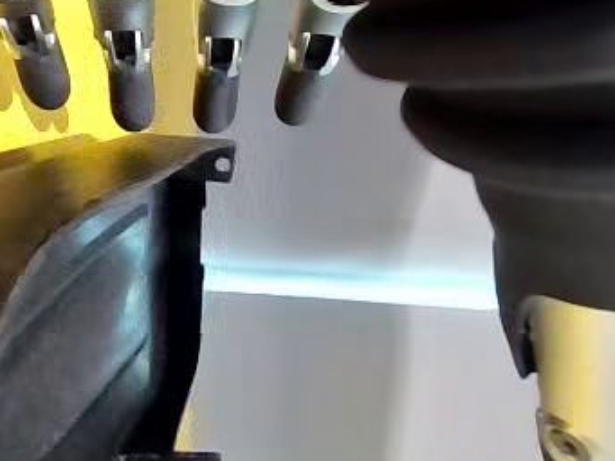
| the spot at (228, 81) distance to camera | 169 millimeters. |
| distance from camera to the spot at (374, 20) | 69 millimeters. |
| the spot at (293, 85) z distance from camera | 166 millimeters. |
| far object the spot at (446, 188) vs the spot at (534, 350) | The spot at (446, 188). |
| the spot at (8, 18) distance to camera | 108 millimeters. |
